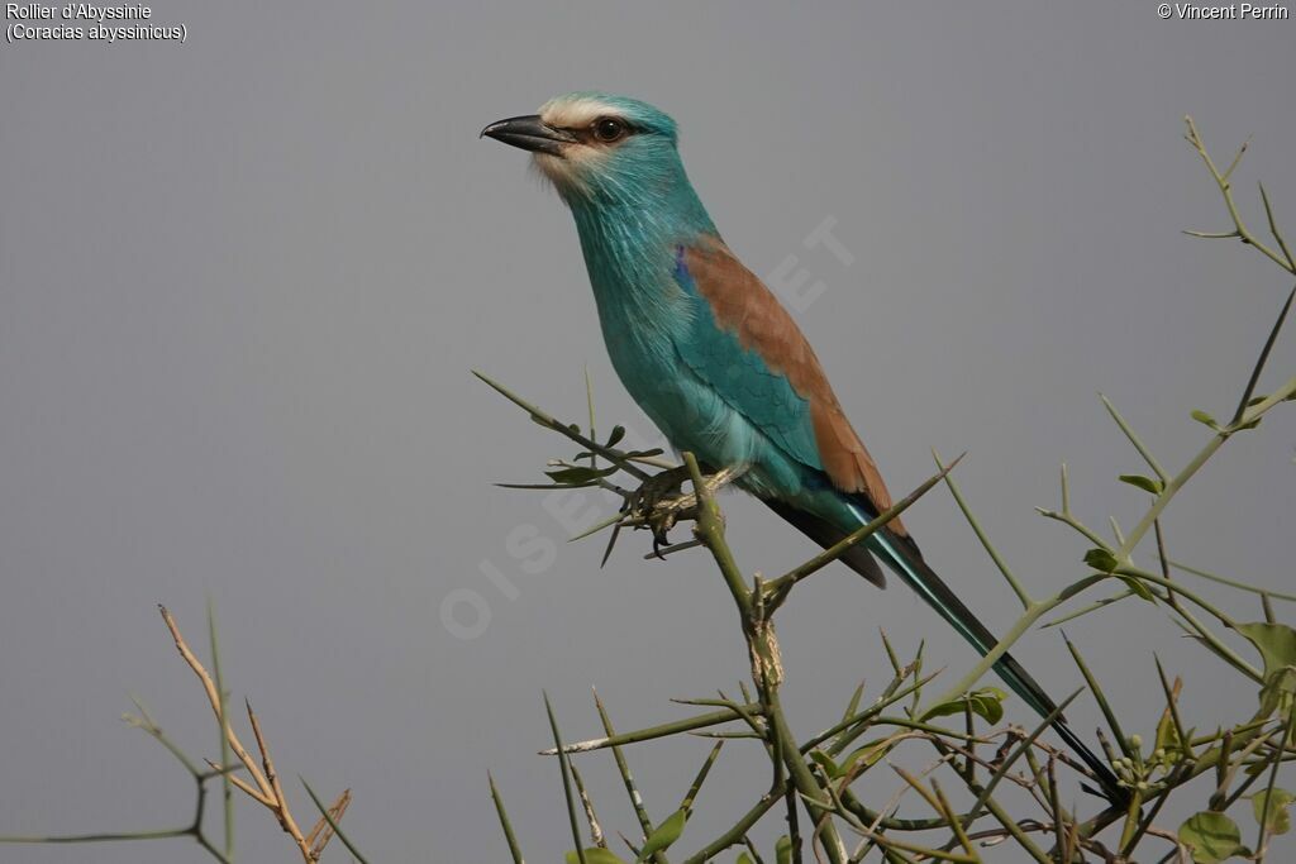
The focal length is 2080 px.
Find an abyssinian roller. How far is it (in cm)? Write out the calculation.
Position in the image: (725, 352)
Edges: (539, 113), (1115, 797)
Size in the image = √((1115 − 539)² + (797 − 113)²) = 894 px
Real size ≈ 36.0 cm
Distance from the camera = focal length × real size ÷ size in the image = 2080 × 36.0 ÷ 894 = 83.8 cm
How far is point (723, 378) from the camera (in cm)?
82.5
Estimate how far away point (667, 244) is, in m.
0.84
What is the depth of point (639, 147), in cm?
85.4
